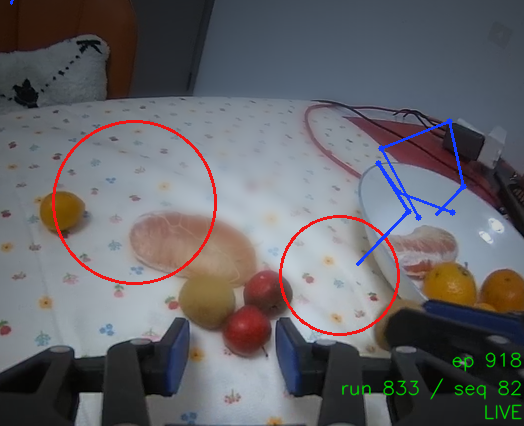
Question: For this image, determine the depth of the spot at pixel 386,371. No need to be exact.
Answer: about 9 cm

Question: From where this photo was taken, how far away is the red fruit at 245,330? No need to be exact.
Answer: about 16 cm

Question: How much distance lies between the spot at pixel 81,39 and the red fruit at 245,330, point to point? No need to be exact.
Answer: about 66 cm

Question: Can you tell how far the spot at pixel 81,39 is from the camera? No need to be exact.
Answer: about 58 cm

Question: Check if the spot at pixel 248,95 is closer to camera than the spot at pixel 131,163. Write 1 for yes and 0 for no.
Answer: 0

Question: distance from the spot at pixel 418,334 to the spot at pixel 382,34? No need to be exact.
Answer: about 102 cm

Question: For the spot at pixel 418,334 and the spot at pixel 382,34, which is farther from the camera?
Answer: the spot at pixel 382,34

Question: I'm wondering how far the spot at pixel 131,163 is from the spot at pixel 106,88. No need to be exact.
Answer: about 49 cm

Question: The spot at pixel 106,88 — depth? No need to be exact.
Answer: about 66 cm

